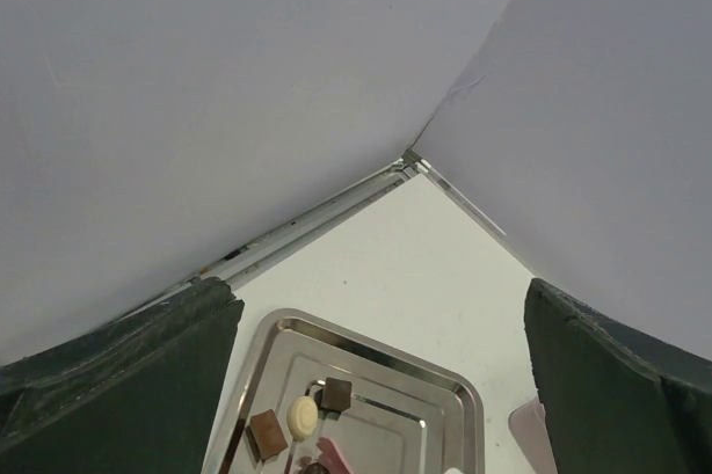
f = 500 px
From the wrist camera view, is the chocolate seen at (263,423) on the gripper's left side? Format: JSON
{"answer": true}
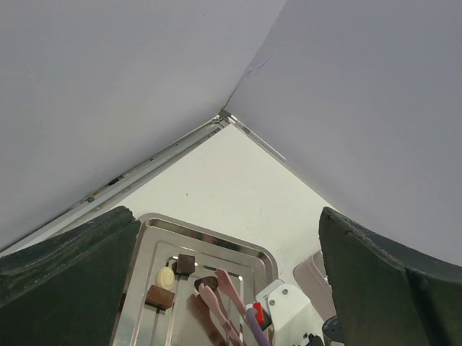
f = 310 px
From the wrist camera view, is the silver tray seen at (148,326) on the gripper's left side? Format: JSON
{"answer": true}
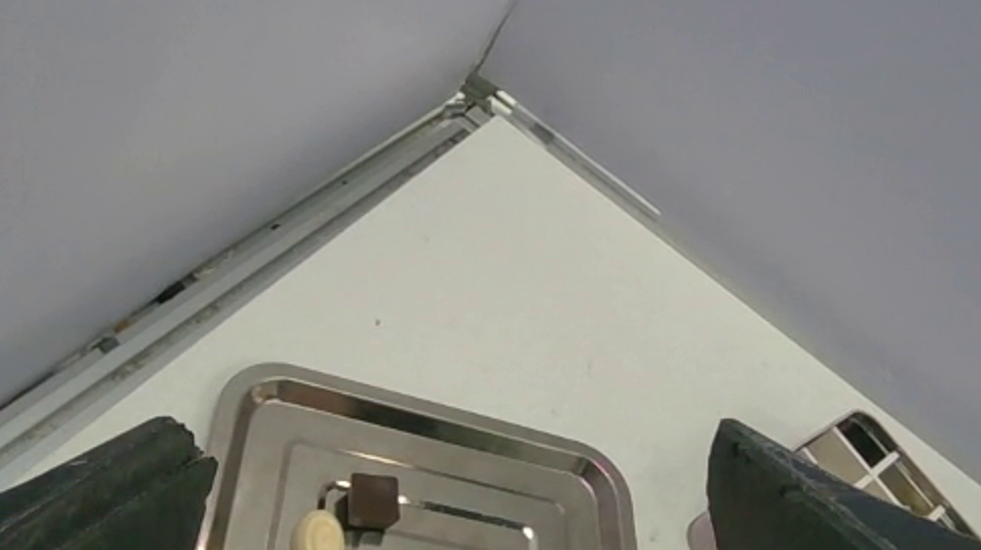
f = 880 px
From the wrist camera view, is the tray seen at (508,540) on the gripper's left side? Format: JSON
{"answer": false}
